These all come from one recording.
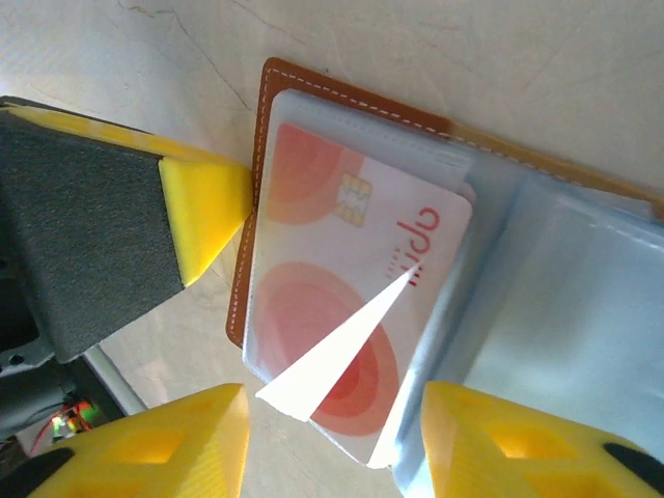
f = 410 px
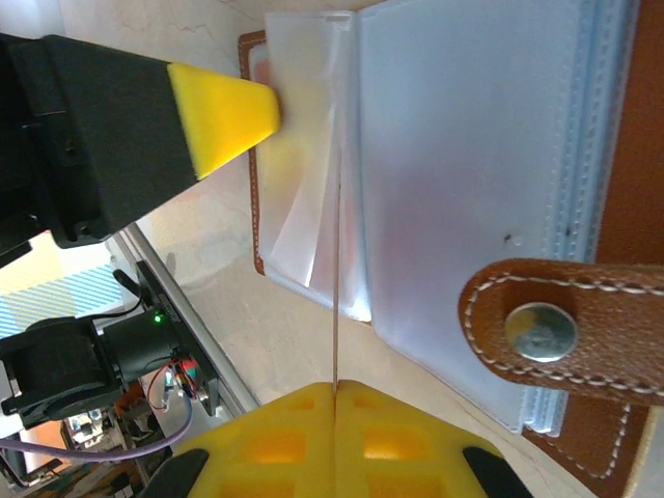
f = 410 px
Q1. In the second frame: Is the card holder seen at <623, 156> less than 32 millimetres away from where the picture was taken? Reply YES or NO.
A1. NO

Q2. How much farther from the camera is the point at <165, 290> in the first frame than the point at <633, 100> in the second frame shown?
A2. 46 millimetres

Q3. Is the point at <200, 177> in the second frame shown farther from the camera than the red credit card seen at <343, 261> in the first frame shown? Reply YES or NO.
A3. YES

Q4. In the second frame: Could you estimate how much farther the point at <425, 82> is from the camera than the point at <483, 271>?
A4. 27 millimetres

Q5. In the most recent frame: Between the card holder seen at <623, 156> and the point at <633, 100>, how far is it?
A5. 8 millimetres

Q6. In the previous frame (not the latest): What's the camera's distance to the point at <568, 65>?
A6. 73 millimetres

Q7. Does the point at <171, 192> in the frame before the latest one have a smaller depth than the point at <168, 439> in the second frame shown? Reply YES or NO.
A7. YES

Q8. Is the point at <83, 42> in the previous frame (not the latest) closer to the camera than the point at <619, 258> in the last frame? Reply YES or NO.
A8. NO

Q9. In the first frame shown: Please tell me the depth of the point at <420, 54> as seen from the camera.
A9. 88 millimetres

